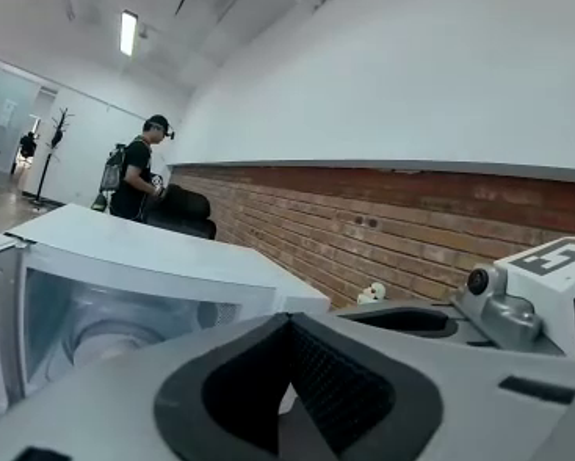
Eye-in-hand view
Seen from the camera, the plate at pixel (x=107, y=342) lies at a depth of 35 centimeters.
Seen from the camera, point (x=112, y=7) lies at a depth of 212 centimeters.
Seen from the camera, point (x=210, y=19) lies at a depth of 211 centimeters.
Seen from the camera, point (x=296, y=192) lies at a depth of 135 centimeters.
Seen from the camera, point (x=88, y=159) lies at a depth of 330 centimeters.
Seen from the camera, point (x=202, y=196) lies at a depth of 158 centimeters.
